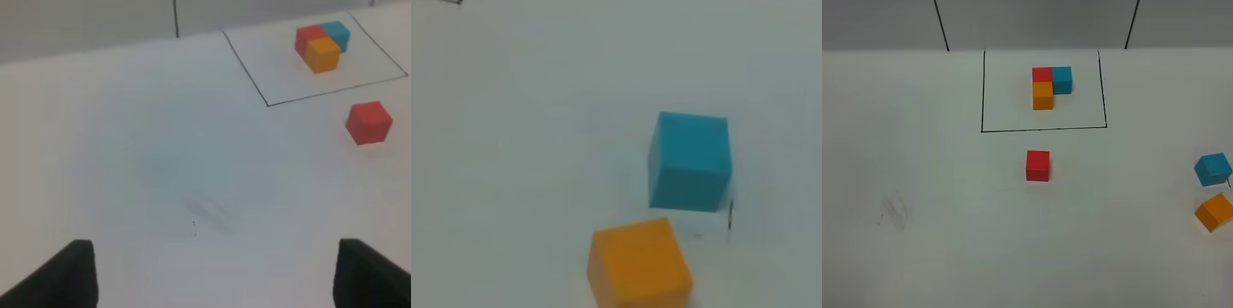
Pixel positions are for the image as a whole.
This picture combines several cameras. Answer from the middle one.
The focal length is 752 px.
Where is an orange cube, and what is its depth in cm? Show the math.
Pixel: (640, 276)
Endpoints: (592, 287), (685, 261)
Size in the image = √((685 - 592)² + (287 - 261)²) = 97 px
Real size ≈ 5.1 cm
Distance = focal length × real size / size in the image = 752 × 5.1 / 97 = 39.5 cm
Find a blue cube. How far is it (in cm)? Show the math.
Pixel: (691, 159)
Endpoints: (686, 209), (694, 116)
Size in the image = √((694 - 686)² + (209 - 116)²) = 93 px
Real size ≈ 5.4 cm
Distance = focal length × real size / size in the image = 752 × 5.4 / 93 = 43.7 cm
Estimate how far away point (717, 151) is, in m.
0.422
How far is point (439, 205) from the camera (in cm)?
42.5
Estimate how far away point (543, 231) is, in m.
0.421
